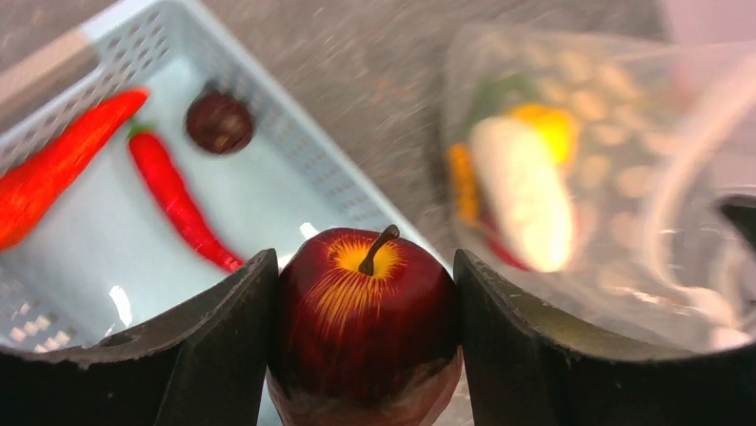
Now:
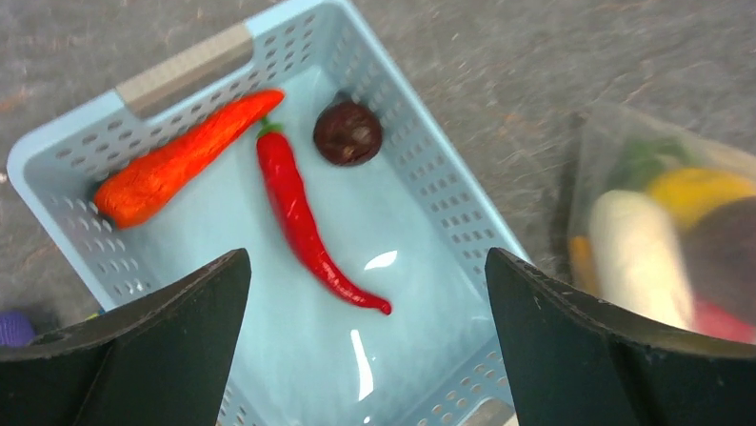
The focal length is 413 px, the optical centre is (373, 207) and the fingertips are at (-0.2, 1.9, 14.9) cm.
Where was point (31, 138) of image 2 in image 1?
out of view
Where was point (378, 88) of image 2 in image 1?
[238, 77]
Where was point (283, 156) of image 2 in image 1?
[156, 156]
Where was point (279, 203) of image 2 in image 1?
[160, 201]
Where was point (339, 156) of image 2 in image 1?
[214, 147]
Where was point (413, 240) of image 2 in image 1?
[305, 214]
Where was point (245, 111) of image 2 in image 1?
[107, 116]
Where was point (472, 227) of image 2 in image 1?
[352, 194]
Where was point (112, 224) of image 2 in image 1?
out of view
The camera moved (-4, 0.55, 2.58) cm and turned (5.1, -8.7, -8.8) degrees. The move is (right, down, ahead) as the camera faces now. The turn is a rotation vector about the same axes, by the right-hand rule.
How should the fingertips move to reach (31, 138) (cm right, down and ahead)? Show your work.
Match in image 1: out of view, so can't triangulate
Estimated depth ≈ 20.6 cm
Right of the camera ≈ -17.3 cm
Down from the camera ≈ -3.5 cm
From the fingertips = (right, down, depth) - fingertips = (-17.3, -3.5, 20.6) - (-0.2, 1.9, 14.9) = (-17.1, -5.4, 5.7) cm
Is that point where the fingertips would close? no
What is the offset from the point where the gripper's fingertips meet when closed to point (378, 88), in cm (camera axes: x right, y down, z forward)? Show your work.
Match in image 1: (238, 77)
Lens distortion: small
Without the rotation = (238, 77) rotated by (-5.1, 8.7, 8.8) degrees = (324, 107)
Parallax in x = 324 - 378 = -54 px
Pixels from centre = 324 - 373 = -49 px
Depth = (focal length × move right - pixels from centre × move ahead) / parallax = (413 × (-4) - (-49) × 2.58) / (-54) = (-1652 - (-126.42)) / (-54) = -1525.58 / (-54) = 28.3 cm
Right of the camera = (x - centre x) × depth / focal length = (378 - 373) × 28.3 / 413 = 0.3 cm
Down from the camera = (y - centre y) × depth / focal length = (88 - 207) × 28.3 / 413 = -8.2 cm
From the fingertips = (right, down, depth) - fingertips = (0.3, -8.2, 28.3) - (-0.2, 1.9, 14.9) = (0.5, -10.1, 13.4) cm
Is that point where the fingertips would close? no
